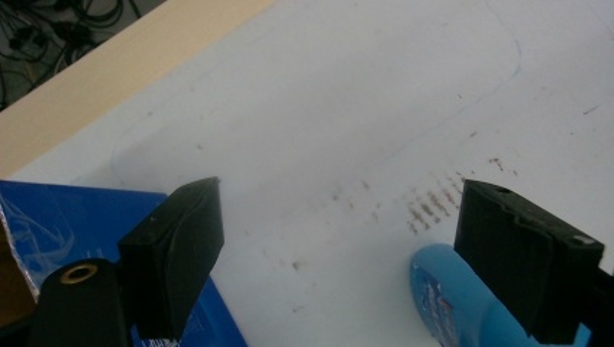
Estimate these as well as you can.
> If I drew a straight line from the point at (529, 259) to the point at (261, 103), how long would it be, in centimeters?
It comes to 28.7 cm.
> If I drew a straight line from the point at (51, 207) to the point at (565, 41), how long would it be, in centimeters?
It comes to 44.0 cm.
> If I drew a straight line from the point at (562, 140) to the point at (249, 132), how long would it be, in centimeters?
It comes to 29.8 cm.
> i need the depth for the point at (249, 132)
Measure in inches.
The point at (249, 132) sits about 12.7 in away.
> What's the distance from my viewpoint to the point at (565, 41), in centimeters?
I'd say 29.8 cm.
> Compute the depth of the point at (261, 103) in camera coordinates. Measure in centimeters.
The camera is 32.5 cm from the point at (261, 103).
